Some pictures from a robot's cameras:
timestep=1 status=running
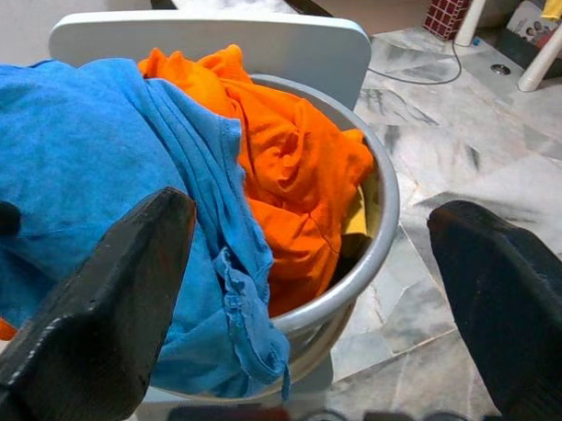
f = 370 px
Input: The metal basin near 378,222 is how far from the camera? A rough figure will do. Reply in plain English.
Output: Depth: 322 mm.
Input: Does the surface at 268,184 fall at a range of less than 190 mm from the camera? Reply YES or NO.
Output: NO
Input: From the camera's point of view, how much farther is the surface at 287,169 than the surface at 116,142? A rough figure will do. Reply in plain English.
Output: 40 mm behind.
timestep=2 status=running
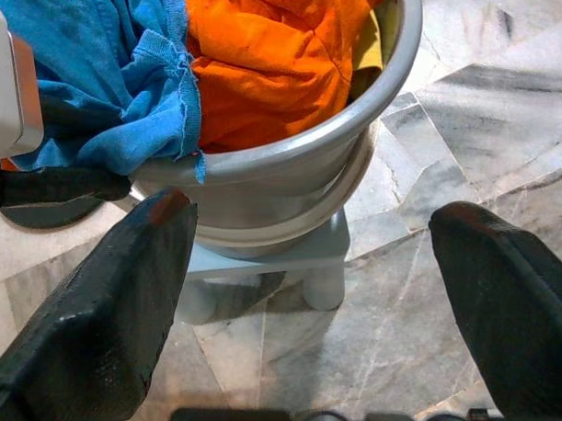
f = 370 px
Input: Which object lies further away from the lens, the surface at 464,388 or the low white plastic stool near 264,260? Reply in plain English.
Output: The surface at 464,388 is more distant.
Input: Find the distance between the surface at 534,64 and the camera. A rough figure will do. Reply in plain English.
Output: 994 mm or so.
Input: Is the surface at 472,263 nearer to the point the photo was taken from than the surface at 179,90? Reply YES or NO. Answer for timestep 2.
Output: YES
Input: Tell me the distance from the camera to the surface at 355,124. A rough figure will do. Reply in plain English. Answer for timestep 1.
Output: Somewhere near 399 mm.
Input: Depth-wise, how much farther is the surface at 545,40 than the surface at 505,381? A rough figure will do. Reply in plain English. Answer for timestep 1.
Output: The gap is 1403 mm.
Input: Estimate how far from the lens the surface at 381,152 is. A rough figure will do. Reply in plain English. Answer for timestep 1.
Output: The depth is 372 mm.
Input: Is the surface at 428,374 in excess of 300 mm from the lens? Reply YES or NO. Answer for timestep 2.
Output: YES
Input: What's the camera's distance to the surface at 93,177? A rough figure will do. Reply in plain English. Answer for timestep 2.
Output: 201 mm from the camera.
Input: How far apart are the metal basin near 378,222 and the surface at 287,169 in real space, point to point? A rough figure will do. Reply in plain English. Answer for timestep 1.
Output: Around 96 mm, point to point.
